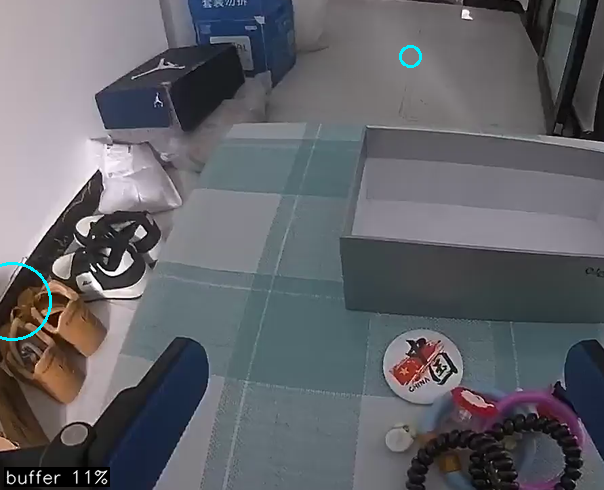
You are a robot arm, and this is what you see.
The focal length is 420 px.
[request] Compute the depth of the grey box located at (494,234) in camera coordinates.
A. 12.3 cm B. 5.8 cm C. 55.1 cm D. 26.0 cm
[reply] D.
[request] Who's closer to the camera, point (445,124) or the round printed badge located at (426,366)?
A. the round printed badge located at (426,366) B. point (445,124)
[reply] A.
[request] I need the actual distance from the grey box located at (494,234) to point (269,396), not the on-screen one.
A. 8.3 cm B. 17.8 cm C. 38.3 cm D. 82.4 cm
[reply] B.
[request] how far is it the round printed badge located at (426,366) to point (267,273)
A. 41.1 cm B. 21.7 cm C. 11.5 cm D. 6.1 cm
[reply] C.
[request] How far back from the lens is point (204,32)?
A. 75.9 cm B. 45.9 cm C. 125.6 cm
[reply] C.
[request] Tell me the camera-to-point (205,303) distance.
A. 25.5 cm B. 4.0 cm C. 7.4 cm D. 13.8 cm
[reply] A.
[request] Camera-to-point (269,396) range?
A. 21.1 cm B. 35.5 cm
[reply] A.
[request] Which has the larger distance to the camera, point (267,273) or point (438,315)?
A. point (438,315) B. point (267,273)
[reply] B.
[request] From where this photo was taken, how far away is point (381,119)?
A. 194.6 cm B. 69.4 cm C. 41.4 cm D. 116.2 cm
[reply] D.
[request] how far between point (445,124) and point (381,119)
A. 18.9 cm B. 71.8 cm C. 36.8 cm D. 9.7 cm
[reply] A.
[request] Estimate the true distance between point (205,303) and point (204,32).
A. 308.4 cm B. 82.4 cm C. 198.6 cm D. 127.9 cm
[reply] D.
